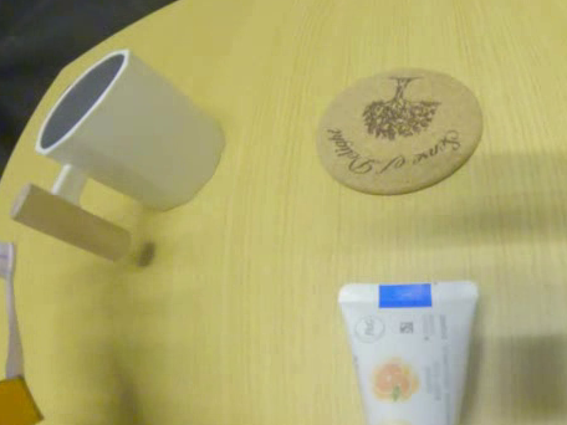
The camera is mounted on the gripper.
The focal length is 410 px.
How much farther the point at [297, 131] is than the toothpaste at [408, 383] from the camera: 14.5 cm.
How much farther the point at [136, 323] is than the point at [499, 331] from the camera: 9.8 cm.
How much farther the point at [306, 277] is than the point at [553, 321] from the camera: 6.2 cm.
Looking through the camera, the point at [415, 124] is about 20.8 cm away.
